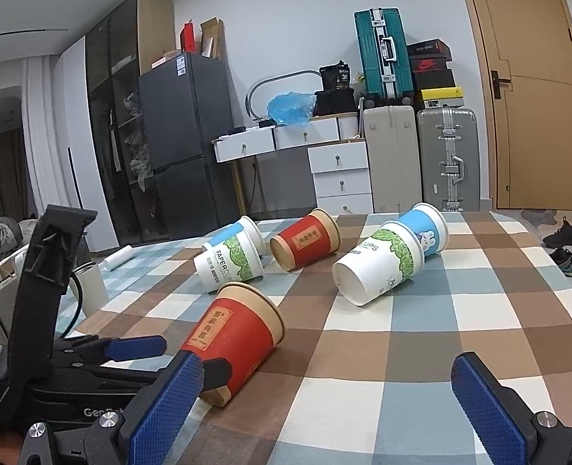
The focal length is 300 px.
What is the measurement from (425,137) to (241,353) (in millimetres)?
1810

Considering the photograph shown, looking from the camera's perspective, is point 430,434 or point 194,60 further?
point 194,60

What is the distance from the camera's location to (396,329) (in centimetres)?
27.0

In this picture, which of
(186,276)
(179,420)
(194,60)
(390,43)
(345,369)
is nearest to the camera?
(179,420)

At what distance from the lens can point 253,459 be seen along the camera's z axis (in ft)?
0.538

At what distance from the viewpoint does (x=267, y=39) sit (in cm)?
237.5

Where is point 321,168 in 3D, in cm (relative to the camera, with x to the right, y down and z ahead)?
(22.5, -43.1, 197.4)

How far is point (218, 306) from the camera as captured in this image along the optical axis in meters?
0.247

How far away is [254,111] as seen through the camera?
266.9 centimetres

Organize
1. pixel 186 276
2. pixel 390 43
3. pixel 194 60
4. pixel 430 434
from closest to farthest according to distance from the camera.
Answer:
1. pixel 430 434
2. pixel 186 276
3. pixel 390 43
4. pixel 194 60

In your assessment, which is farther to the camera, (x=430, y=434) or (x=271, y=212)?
(x=271, y=212)

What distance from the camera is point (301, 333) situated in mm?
299

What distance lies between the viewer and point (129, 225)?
2.774m

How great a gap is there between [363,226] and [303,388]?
42.5 cm

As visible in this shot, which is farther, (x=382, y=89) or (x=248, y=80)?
(x=248, y=80)

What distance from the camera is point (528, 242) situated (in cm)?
37.8

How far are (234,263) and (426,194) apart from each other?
1685 mm

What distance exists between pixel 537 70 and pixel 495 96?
0.468 m

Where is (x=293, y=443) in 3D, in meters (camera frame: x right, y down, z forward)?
(0.001, 0.145, 0.172)

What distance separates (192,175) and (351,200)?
1.271 meters

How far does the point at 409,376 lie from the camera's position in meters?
0.208

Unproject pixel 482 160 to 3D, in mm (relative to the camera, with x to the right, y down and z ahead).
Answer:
(1492, -612, 1934)

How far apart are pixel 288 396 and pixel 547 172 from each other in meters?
2.576
